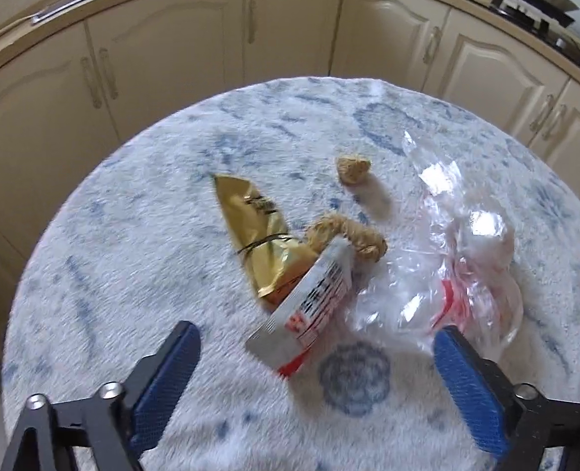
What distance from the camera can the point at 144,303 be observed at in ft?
0.511

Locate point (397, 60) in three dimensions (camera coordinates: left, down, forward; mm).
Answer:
(-343, -586, 864)

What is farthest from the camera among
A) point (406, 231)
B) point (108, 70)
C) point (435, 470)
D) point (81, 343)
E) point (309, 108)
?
point (108, 70)

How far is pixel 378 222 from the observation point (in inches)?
7.77

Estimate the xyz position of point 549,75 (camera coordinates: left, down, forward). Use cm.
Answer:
(-67.1, -43.5, 51.5)

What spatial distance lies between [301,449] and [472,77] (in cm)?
97.6

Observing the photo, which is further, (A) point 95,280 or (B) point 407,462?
(A) point 95,280

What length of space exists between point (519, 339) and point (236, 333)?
18.4cm

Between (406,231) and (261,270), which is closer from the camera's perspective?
(261,270)

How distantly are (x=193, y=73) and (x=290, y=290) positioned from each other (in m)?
0.753

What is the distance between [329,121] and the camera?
0.833ft

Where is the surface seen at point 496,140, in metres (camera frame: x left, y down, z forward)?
(-0.233, -0.112, 0.283)

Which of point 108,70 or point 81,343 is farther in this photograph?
point 108,70

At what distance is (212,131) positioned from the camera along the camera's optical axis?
237 millimetres

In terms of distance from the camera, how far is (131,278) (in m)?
0.164

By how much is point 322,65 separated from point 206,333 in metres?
1.131

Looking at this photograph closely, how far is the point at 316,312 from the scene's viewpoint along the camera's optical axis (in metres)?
0.135

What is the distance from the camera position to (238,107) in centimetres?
25.7

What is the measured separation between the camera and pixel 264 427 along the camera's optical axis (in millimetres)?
127

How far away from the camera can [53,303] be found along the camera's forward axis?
149 millimetres

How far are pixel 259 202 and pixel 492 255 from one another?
0.126m

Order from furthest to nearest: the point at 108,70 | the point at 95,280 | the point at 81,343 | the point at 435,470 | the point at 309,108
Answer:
1. the point at 108,70
2. the point at 309,108
3. the point at 95,280
4. the point at 81,343
5. the point at 435,470

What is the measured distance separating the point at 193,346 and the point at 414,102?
31.9cm
